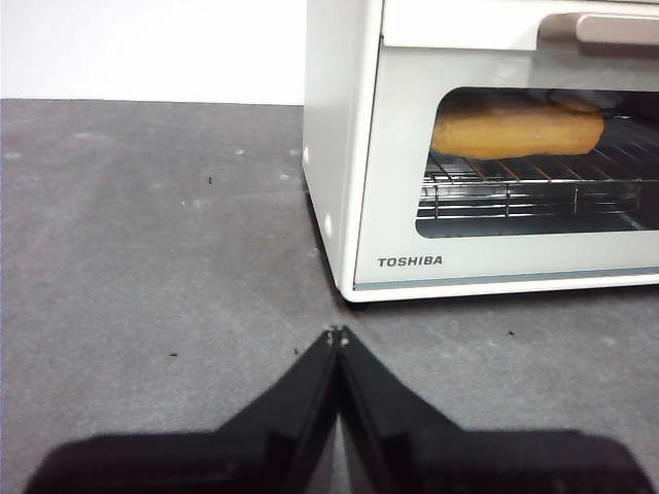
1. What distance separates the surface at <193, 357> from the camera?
275 millimeters
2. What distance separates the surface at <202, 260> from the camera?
356 millimeters
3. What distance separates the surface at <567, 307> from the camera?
339 millimeters
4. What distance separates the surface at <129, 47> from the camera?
642 millimeters
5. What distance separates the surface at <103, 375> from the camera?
260 millimeters
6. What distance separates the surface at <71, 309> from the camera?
302 millimeters
